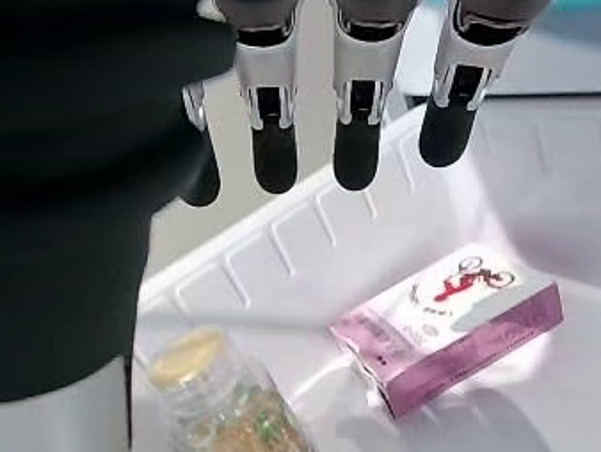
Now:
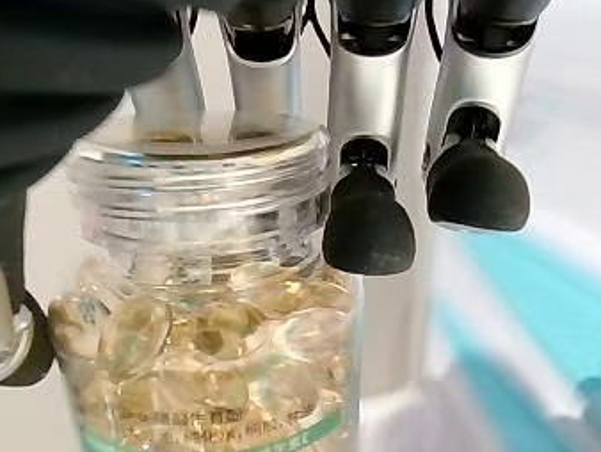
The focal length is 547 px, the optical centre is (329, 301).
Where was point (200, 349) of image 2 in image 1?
moved
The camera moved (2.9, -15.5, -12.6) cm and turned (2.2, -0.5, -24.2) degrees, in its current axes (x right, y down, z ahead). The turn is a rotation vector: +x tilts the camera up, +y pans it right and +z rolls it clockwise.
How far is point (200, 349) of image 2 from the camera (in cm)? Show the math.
Match in image 1: it moved, so can't triangulate
Depth ≈ 8.8 cm
